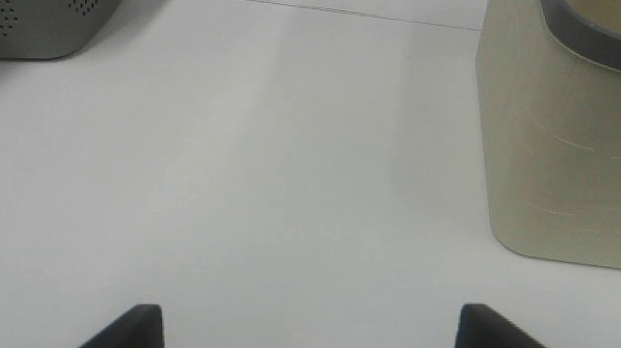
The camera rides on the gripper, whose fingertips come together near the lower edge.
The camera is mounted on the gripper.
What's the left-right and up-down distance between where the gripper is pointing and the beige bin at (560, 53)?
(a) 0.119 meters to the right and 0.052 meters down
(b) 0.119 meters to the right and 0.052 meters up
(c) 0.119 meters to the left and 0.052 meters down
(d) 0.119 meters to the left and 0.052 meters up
b
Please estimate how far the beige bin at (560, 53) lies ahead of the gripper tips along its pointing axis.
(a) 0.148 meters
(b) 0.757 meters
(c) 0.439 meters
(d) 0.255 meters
a
